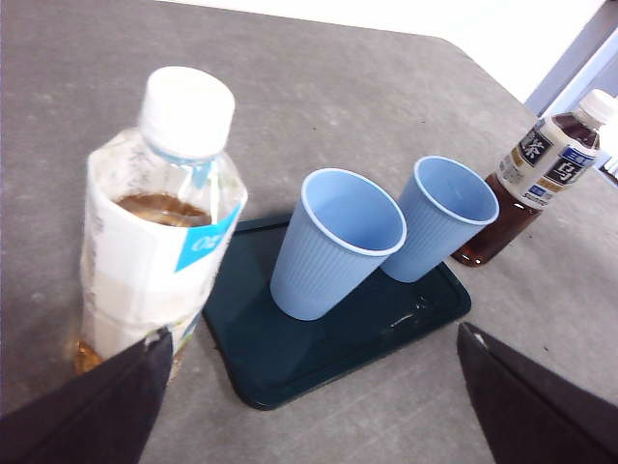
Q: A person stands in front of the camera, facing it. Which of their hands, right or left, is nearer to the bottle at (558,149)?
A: left
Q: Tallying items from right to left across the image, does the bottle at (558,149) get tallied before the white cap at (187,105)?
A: yes
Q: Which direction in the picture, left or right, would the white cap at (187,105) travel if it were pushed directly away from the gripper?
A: left
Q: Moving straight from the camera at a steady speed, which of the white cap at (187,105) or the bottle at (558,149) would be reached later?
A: the bottle
